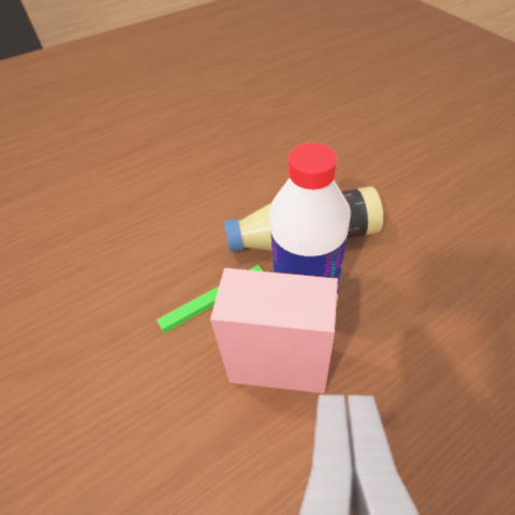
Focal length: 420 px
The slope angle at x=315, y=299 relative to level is 0°.
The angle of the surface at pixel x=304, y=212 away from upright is 27°.
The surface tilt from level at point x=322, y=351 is 90°.
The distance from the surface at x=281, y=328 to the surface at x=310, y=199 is 3.3 inches.
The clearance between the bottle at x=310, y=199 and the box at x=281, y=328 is 0.9 inches.
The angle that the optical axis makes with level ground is 52°.
